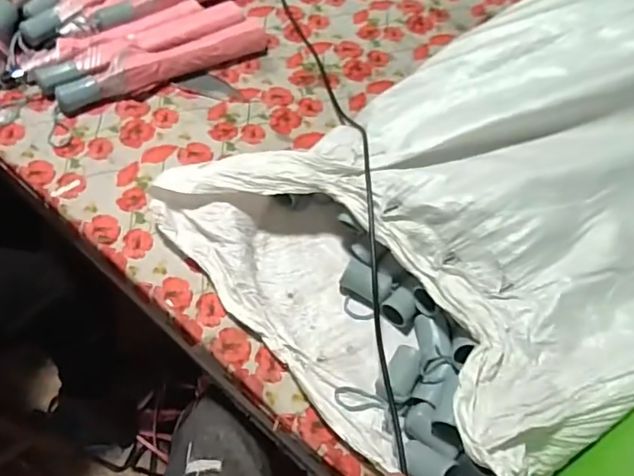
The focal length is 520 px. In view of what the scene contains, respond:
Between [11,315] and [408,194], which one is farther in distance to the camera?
[11,315]

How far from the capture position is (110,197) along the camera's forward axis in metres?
0.679

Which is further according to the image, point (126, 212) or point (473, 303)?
point (126, 212)

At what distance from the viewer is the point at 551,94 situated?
64.2 centimetres

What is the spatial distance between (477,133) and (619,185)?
160 mm

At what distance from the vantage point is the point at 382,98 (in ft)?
2.412

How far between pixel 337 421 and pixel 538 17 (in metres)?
0.549

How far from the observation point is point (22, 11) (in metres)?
0.777

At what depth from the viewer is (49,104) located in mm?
739

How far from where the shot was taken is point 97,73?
74.0cm

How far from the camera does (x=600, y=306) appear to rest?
1.869 ft

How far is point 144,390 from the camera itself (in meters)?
1.226

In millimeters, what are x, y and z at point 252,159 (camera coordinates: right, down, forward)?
(-84, -100, 667)

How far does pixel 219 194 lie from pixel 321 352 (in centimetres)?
22.7

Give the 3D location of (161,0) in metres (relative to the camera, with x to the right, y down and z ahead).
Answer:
(-0.252, -0.382, 0.825)

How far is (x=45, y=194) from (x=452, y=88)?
54.9 cm

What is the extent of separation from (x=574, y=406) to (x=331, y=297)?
0.906ft

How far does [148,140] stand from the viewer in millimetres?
737

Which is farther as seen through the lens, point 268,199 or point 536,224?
point 268,199

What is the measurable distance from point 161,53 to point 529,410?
67.6 cm

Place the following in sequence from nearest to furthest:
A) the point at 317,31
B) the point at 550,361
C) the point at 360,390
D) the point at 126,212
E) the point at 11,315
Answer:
the point at 550,361
the point at 360,390
the point at 126,212
the point at 11,315
the point at 317,31

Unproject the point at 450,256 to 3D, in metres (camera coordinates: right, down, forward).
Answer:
(0.150, 0.021, 0.608)

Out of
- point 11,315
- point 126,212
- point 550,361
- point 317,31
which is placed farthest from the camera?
point 317,31
